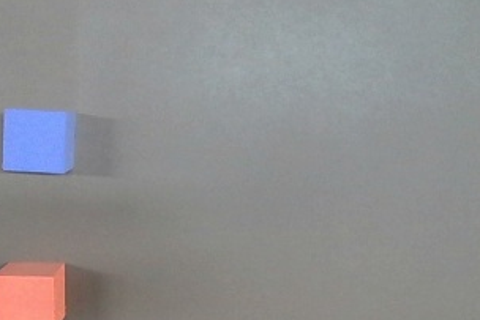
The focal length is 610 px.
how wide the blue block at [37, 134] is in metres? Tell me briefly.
roughly 0.068 m
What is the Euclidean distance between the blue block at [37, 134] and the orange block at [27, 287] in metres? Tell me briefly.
The distance is about 0.156 m.
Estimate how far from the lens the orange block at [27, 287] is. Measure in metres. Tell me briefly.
The camera is 0.621 m from the orange block at [27, 287].
